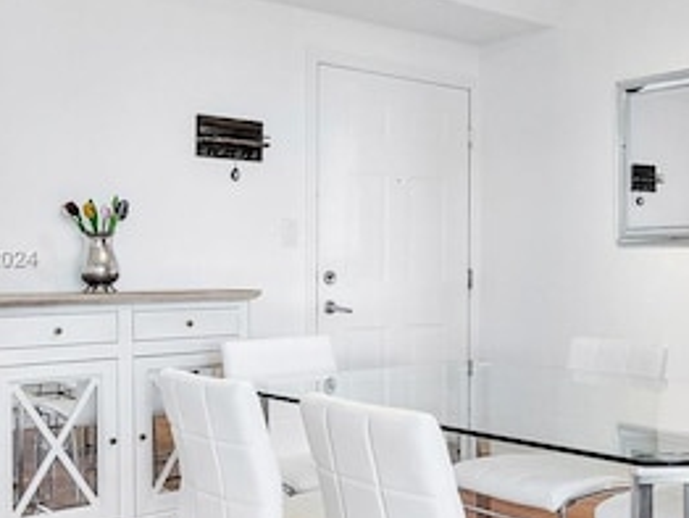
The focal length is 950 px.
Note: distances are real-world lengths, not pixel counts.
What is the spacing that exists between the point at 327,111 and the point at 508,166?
1.01 m

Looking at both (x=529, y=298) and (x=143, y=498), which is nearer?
(x=143, y=498)

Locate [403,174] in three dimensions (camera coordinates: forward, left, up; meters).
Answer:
(4.87, -0.31, 0.43)

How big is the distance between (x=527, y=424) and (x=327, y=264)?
270cm

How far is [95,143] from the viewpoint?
407 centimetres

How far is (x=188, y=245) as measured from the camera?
4.26m

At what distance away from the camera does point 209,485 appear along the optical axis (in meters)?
2.32

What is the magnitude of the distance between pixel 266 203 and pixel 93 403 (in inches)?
48.9

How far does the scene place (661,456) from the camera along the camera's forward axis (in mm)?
1606

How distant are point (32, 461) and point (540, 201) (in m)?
2.56

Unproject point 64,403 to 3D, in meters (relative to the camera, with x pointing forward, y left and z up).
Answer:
(3.60, 0.95, -0.51)

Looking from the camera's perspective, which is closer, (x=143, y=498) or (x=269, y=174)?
(x=143, y=498)

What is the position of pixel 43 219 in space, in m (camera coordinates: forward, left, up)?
(3.96, 1.12, 0.15)

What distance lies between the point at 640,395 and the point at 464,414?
54 cm

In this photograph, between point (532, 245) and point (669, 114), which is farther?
point (532, 245)

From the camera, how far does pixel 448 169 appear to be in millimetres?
5037

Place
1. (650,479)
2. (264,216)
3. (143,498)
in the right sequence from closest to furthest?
1. (650,479)
2. (143,498)
3. (264,216)

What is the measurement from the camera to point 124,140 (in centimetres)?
413

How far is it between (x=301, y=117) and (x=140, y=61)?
0.75 meters

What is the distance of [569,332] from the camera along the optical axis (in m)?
4.55

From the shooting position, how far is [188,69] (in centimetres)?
428

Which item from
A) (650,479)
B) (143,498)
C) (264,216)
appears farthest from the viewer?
(264,216)

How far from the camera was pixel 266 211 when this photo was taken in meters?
4.47
